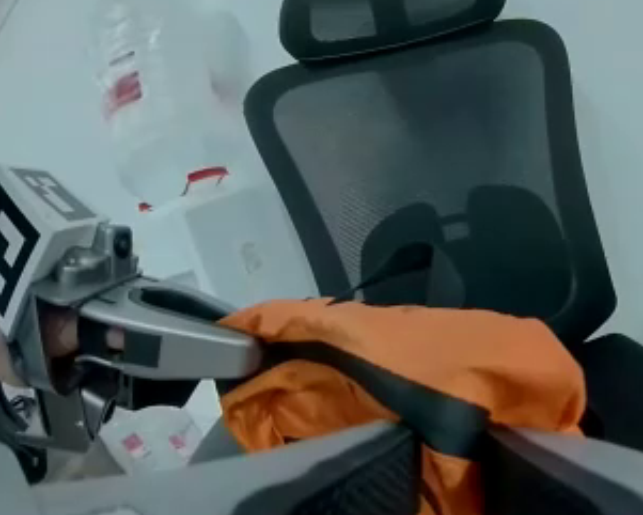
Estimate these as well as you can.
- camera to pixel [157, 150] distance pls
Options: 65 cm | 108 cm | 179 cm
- 65 cm
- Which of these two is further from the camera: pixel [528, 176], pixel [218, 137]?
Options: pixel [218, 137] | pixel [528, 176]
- pixel [218, 137]
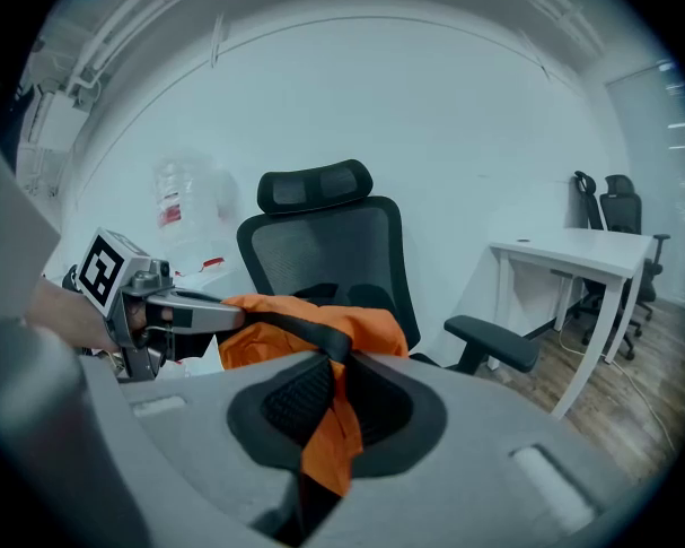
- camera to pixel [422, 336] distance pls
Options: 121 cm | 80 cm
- 80 cm
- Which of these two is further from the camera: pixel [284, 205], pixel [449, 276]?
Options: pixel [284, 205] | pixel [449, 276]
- pixel [449, 276]
